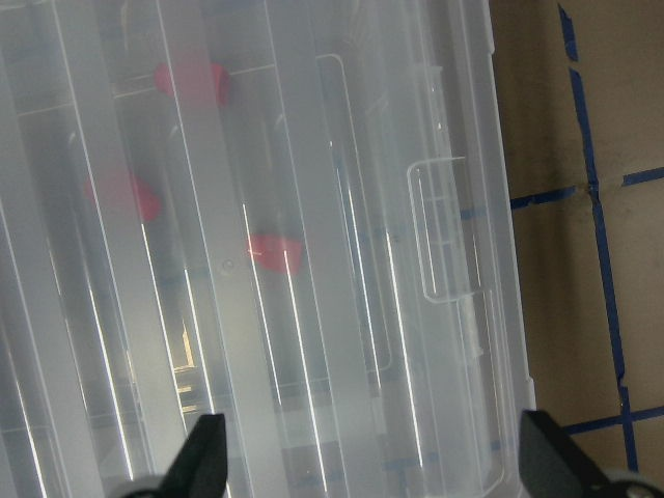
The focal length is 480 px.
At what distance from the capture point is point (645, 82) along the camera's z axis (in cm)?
44.7

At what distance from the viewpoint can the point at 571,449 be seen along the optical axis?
0.393 ft

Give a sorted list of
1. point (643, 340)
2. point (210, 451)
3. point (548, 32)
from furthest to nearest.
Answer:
point (643, 340)
point (548, 32)
point (210, 451)

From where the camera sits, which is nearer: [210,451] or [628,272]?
[210,451]

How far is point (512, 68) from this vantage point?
1.466 feet

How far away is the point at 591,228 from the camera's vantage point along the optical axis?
18.29 inches

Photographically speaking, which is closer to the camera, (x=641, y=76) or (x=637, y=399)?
(x=641, y=76)

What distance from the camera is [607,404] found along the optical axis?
485 millimetres

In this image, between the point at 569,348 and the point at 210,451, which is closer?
the point at 210,451

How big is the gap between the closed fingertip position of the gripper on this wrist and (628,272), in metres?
0.415

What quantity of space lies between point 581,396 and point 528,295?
4.73 inches

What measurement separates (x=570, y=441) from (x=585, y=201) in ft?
1.288

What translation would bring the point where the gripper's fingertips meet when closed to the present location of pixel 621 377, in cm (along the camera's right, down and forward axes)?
(27.6, 7.3, 32.3)

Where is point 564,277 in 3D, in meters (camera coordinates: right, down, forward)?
(0.222, 0.031, 0.470)

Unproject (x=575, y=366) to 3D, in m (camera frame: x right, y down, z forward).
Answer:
(0.238, 0.122, 0.481)

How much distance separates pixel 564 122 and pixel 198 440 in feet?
1.458

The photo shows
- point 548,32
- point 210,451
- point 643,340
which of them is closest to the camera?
point 210,451

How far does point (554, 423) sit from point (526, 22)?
415 mm

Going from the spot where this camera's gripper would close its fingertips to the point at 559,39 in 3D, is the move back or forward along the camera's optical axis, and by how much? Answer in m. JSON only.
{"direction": "forward", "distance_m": 0.283}

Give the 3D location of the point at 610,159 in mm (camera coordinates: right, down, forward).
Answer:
(260, -83, 457)

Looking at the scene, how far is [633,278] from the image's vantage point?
470 mm

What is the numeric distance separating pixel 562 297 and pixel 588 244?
0.057 m

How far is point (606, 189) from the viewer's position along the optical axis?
46.0 cm

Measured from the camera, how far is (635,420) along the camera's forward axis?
487 mm

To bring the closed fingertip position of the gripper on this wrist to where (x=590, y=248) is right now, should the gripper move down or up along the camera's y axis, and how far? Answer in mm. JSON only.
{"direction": "up", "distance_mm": 57}

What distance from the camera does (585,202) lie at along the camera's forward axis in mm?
462

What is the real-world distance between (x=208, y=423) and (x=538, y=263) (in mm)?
407
